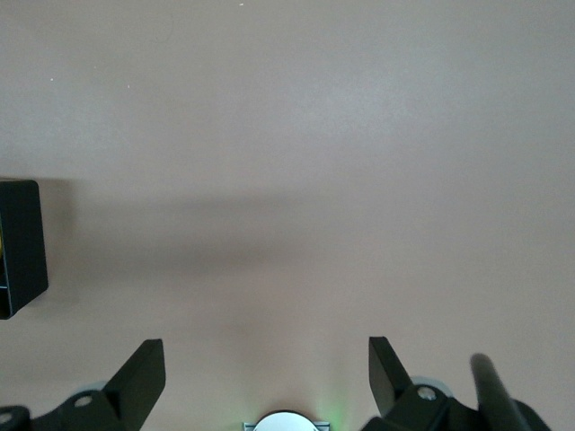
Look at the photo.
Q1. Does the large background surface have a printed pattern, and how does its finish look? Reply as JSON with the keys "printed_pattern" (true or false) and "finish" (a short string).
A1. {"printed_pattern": false, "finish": "smooth with a slight sheen"}

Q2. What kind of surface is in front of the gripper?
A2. It is a smooth, plain, pale greyish-beige surface.

Q3. Camera-to-point at [182, 250] range (millimeters)?
A3. ~677 mm.

Q4. Are the camera and the box at [20, 243] less than 1000 mm apart?
A4. Yep.

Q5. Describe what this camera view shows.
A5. A plain, pale greyish-beige surface fills most of the view, with soft shadows across it. A black, box-like object is cut off by the left edge, and two dark gripper fingers reach in from the bottom. Between the fingers, at the bottom edge, is a bright white rounded shape with a faint green glow beside it.

